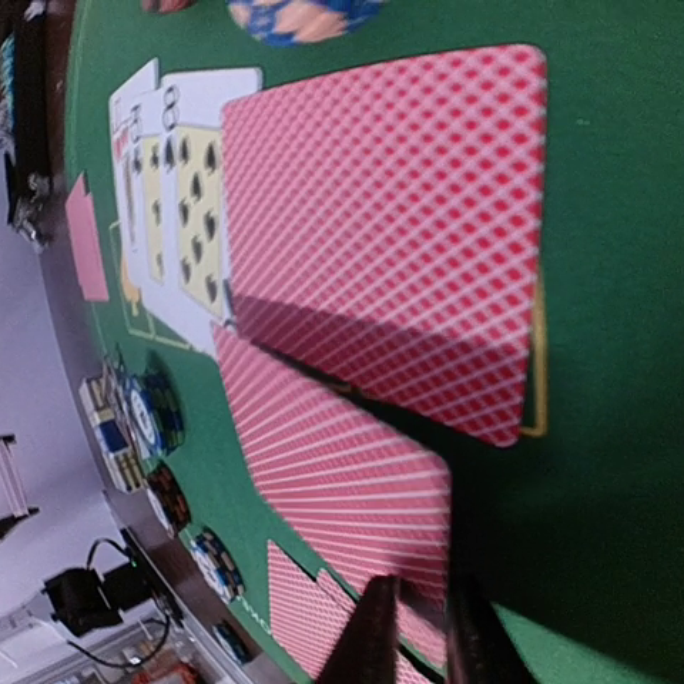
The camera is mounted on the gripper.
alignment move for the pink card at (386,181) (inches)?
Answer: left: 0 in, up: 3 in
Advance the TCP 2 in along its approach direction: would it remain short of the pink card at (386,181)?
Answer: no
